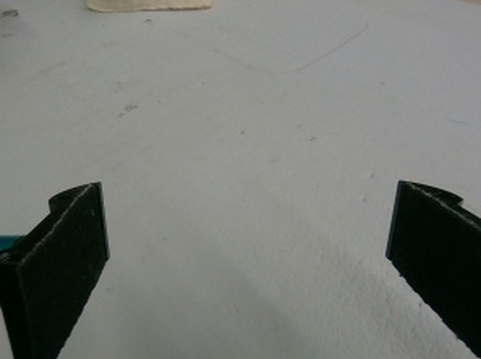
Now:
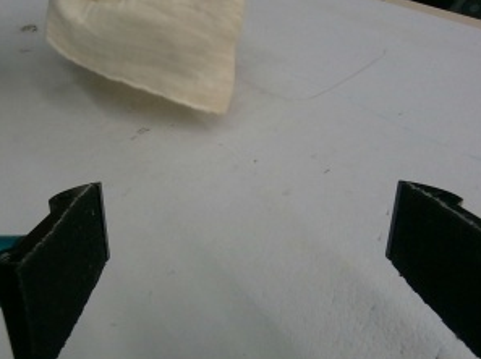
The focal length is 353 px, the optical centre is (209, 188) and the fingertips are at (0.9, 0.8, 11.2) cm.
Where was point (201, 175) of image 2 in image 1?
[190, 147]
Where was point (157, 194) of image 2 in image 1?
[147, 167]
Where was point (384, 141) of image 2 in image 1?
[367, 109]
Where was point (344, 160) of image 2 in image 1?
[329, 128]
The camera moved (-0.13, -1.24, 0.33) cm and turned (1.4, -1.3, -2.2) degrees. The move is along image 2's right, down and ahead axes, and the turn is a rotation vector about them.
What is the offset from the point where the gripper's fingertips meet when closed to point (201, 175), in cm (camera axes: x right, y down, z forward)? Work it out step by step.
Match in image 1: (190, 147)
Lens distortion: small
With the camera's turn undone = (190, 147) rotated by (-1.4, 1.3, 2.2) degrees = (199, 155)
Shift in y = 155 - 175 = -20 px
Pixels from centre = 155 - 188 = -33 px
Depth = (focal length × move down - pixels from centre × move ahead) / shift = (353 × (-1.24) - (-33) × 0.33) / (-20) = (-437.72 - (-10.89)) / (-20) = -426.83 / (-20) = 21.3 cm
Right of the camera = (x - centre x) × depth / focal length = (201 - 209) × 21.3 / 353 = -0.5 cm
Down from the camera = (y - centre y) × depth / focal length = (175 - 188) × 21.3 / 353 = -0.8 cm
Offset = (right, down, depth) - fingertips = (-0.5, -0.8, 21.3) - (0.9, 0.8, 11.2) = (-1.4, -1.6, 10.1) cm
If I closed now, would that point be between the fingertips? no
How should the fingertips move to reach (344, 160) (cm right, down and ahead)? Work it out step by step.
Match in image 1: (329, 128)
Lens distortion: small
With the camera's turn undone = (329, 128) rotated by (-1.4, 1.3, 2.2) degrees = (340, 141)
Shift in y = 141 - 160 = -19 px
Pixels from centre = 141 - 188 = -47 px
Depth = (focal length × move down - pixels from centre × move ahead) / shift = (353 × (-1.24) - (-47) × 0.33) / (-19) = (-437.72 - (-15.51)) / (-19) = -422.21 / (-19) = 22.2 cm
Right of the camera = (x - centre x) × depth / focal length = (344 - 209) × 22.2 / 353 = 8.5 cm
Down from the camera = (y - centre y) × depth / focal length = (160 - 188) × 22.2 / 353 = -1.8 cm
Offset = (right, down, depth) - fingertips = (8.5, -1.8, 22.2) - (0.9, 0.8, 11.2) = (7.6, -2.6, 11.0) cm
If I closed now, would that point be between the fingertips? no
